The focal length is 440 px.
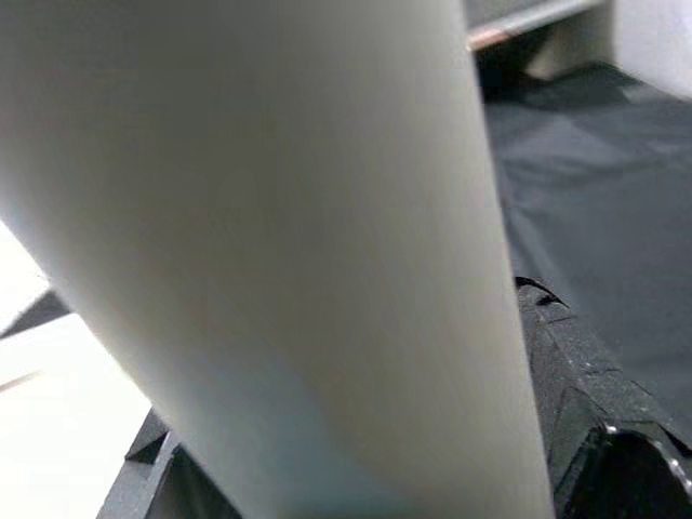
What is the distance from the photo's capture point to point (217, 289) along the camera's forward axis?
42 millimetres

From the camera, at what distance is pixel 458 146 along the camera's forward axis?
4.4 cm

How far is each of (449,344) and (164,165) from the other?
33 millimetres

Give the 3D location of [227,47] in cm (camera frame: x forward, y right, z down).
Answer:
(3.5, -0.9, -1.7)

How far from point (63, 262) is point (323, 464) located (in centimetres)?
3.6

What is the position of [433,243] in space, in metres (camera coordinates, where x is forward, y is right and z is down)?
(0.044, 0.009, -0.001)

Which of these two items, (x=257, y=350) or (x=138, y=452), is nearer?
(x=257, y=350)

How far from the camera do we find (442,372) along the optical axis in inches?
1.88

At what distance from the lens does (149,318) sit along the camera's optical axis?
4.4cm

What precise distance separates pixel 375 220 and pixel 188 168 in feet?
0.06

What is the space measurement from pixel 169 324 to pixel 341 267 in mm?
19

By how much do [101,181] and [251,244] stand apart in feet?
0.05

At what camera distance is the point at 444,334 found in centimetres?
4.6

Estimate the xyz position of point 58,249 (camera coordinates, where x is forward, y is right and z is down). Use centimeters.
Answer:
(4.3, -2.9, -0.1)

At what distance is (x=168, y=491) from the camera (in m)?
0.06

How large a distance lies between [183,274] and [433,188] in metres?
0.03

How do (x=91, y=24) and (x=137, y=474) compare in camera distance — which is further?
(x=137, y=474)

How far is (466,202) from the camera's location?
46mm

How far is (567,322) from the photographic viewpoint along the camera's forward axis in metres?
0.07

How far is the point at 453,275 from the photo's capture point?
46mm

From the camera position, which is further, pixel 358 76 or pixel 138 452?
pixel 138 452
